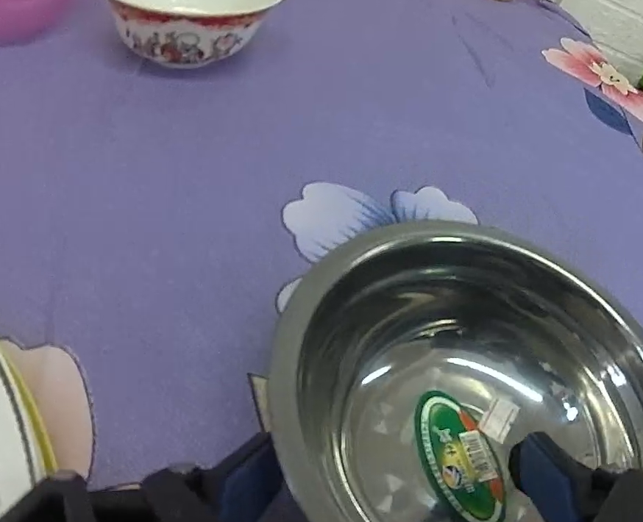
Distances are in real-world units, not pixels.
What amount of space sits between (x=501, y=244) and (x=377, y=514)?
98 millimetres

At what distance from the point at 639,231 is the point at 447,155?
136 millimetres

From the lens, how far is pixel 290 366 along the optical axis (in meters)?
0.134

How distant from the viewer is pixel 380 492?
0.503 feet

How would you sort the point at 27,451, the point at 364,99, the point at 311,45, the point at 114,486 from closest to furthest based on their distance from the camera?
the point at 27,451, the point at 114,486, the point at 364,99, the point at 311,45

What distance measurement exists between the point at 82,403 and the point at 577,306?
0.174 meters

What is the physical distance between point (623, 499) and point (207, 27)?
0.275 m

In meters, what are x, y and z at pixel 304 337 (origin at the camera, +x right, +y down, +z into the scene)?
(-0.005, 0.020, 0.142)

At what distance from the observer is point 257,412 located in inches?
7.00

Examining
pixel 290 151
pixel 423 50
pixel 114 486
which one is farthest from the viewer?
pixel 423 50

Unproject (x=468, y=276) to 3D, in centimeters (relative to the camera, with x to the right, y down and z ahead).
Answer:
(5.0, 0.5, 18.4)

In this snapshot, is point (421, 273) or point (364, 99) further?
point (364, 99)

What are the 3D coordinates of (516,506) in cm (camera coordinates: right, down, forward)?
(6.1, 8.0, 15.7)

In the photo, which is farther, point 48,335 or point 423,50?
point 423,50

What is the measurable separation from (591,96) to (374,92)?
22.9 cm

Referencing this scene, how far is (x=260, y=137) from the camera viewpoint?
278mm

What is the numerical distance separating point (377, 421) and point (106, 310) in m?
0.105

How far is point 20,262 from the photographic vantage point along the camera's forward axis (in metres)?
0.194

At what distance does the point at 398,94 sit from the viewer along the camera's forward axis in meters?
0.345

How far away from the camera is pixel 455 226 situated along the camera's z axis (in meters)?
0.182

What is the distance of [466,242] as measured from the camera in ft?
0.589

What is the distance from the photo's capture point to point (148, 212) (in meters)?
0.227
